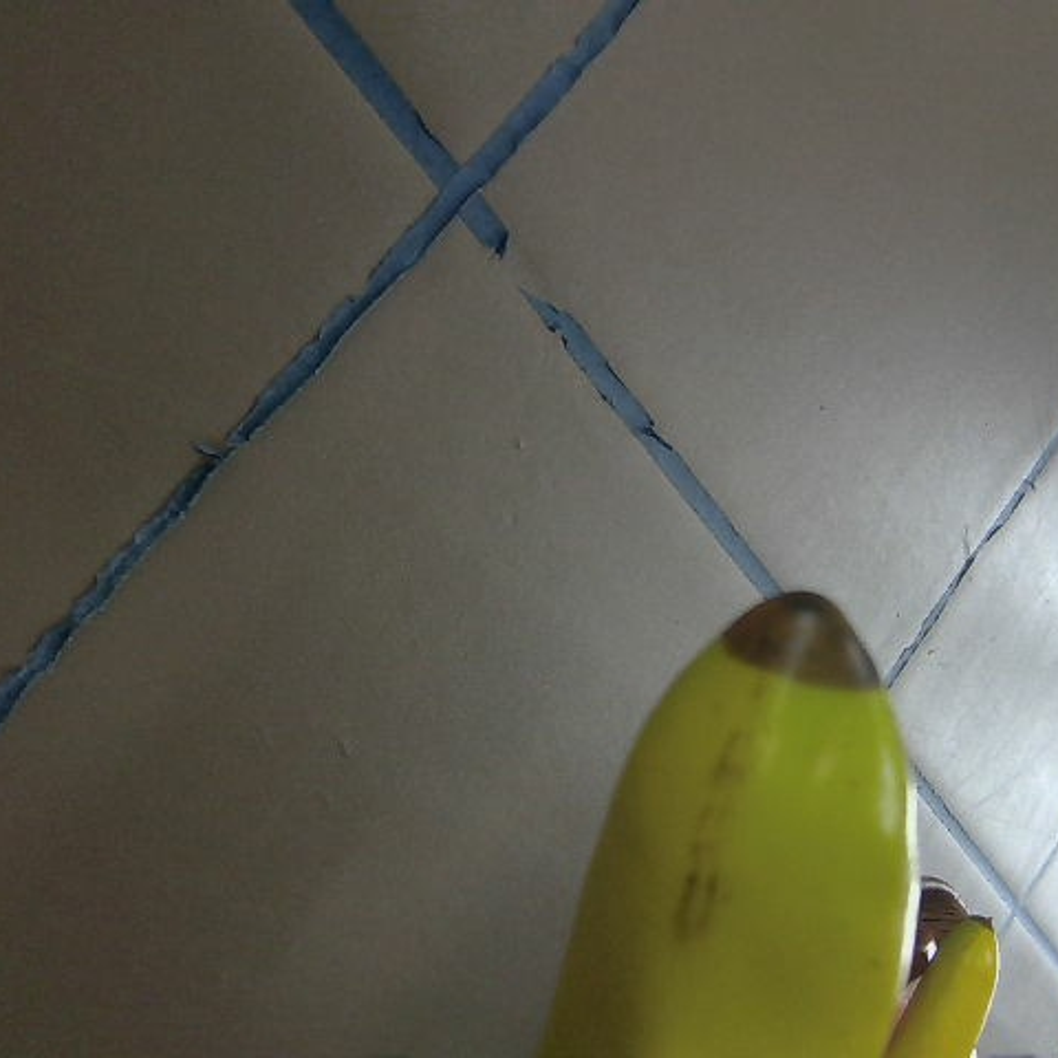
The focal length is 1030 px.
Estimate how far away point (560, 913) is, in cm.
47.1
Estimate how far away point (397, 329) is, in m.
0.322
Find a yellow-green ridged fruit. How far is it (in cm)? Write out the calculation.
Location: (746, 926)
Endpoints: (610, 808), (915, 888)
Size in the image = √((915 - 610)² + (888 - 808)²) = 315 px
Actual size ≈ 5.7 cm
Depth = focal length × actual size / size in the image = 1030 × 5.7 / 315 = 18.6 cm
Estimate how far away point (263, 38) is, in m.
0.269
